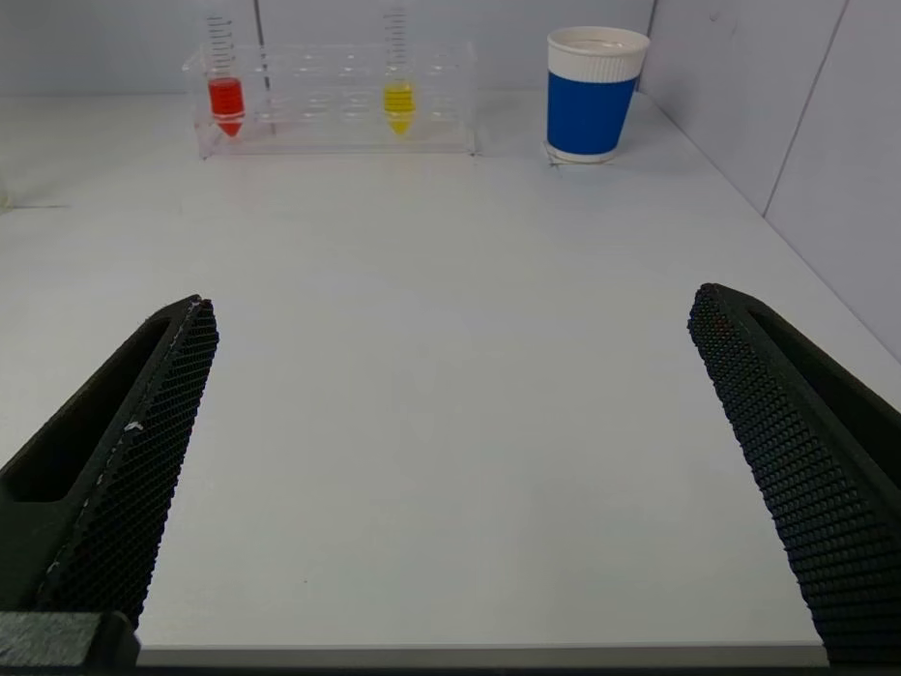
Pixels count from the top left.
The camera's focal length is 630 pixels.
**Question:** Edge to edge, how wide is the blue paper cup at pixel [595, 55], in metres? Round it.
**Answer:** 0.06 m.

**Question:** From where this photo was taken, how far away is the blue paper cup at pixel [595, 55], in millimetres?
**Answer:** 455 mm.

